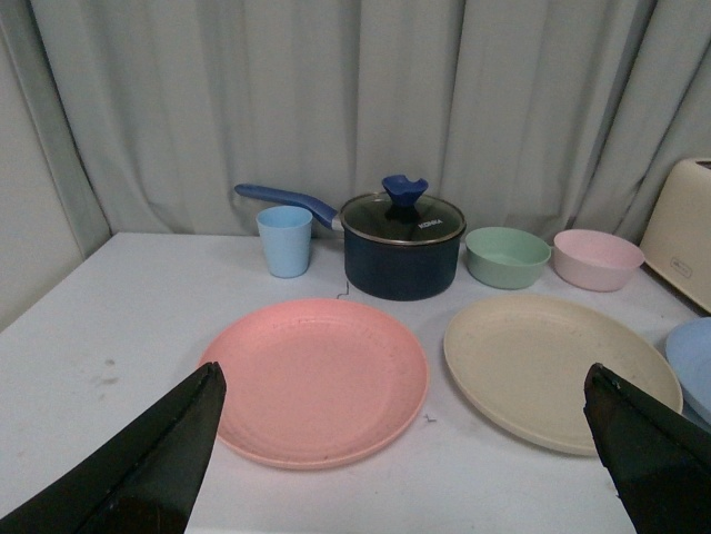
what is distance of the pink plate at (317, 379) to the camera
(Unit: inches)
About 17.8 in.
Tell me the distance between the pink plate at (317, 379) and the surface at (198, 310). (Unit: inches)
About 8.0 in.
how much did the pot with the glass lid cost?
can't tell from the photo
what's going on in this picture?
a gripper is facing a white table with plates, bowls, a cup and a lidded pot on it, in front of a grey curtain.
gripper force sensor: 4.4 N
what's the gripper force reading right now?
4.4 N
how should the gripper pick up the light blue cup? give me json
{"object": "light blue cup", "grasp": "around the sides", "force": "gentle", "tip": "keep it upright in case there's something inside"}
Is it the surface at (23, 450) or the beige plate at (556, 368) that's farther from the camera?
The beige plate at (556, 368).
